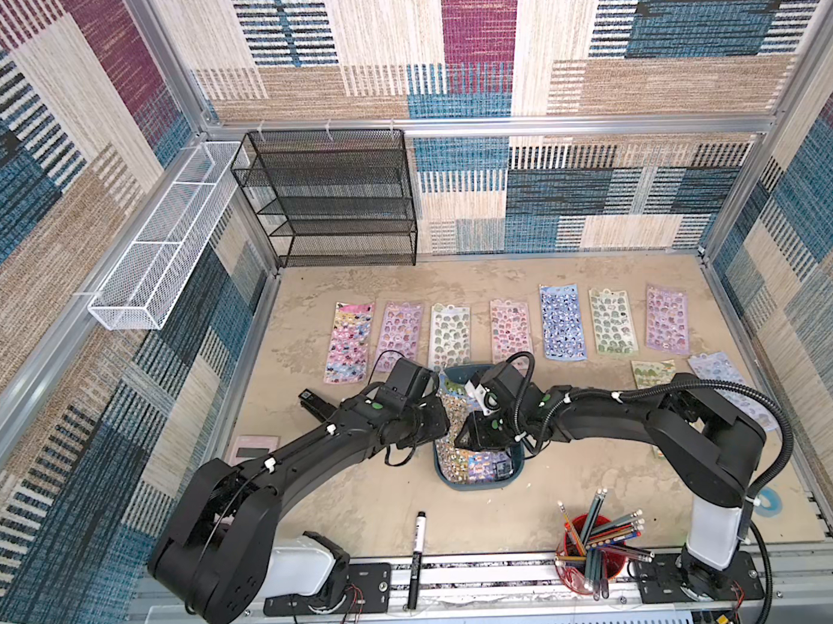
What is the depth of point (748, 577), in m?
0.751
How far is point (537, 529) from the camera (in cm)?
80.8
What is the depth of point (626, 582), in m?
0.763
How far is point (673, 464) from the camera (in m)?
0.520
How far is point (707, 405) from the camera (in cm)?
51.6
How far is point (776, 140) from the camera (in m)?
0.979
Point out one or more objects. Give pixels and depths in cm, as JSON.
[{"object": "black wire shelf rack", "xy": [318, 197], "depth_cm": 112.1}, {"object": "white wire mesh basket", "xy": [148, 281], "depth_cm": 72.8}, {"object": "aluminium base rail", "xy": [527, 591], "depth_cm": 75.1}, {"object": "red pencil cup", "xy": [591, 552], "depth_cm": 72.4}]
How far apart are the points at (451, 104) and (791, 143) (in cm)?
70.9
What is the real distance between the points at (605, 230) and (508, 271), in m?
0.284
